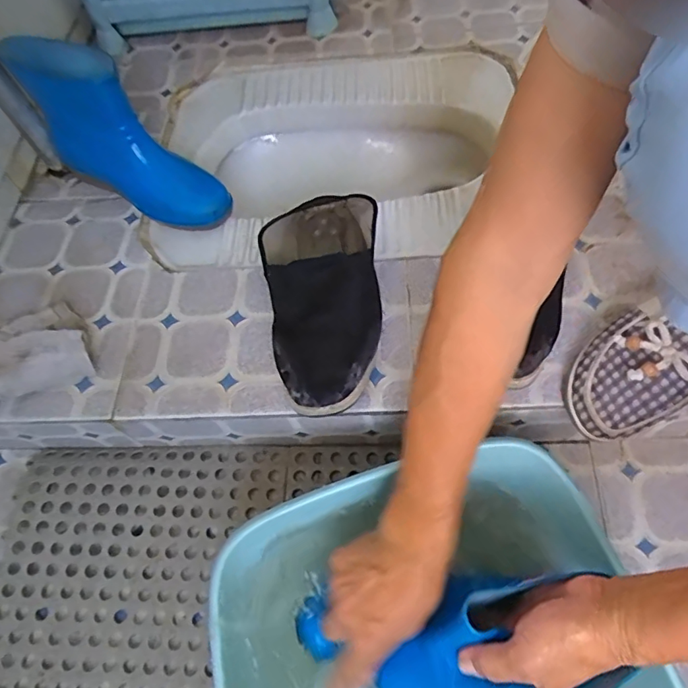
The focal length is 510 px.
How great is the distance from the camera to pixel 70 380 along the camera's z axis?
54.5 cm

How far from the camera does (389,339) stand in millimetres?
525

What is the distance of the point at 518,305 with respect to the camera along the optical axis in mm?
335

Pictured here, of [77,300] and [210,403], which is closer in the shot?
[210,403]

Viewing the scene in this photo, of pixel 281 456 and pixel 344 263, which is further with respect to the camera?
pixel 281 456

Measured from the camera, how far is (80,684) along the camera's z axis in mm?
504

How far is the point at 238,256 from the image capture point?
618 millimetres

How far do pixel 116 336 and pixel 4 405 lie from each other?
126 mm

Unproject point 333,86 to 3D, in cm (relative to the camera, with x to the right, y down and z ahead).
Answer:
(-1.5, -38.0, 74.6)

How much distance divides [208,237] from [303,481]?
1.034 feet

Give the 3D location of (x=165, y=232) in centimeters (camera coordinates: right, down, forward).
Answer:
(-22.3, -14.0, 64.5)

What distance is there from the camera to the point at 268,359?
1.754ft

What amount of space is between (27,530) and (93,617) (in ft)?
0.398

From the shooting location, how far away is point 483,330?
34.0cm

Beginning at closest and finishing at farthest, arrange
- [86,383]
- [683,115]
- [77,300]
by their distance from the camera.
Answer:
1. [683,115]
2. [86,383]
3. [77,300]

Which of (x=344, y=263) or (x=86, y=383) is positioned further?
(x=86, y=383)

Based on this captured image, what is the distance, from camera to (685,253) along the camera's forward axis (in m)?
0.172

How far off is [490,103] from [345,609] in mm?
656

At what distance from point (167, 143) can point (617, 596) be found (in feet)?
2.467

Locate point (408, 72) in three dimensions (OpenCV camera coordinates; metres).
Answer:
(0.095, -0.399, 0.739)

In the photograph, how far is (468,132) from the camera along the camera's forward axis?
70.7cm

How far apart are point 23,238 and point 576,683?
30.14 inches

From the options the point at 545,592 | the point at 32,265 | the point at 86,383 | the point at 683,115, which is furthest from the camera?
the point at 32,265
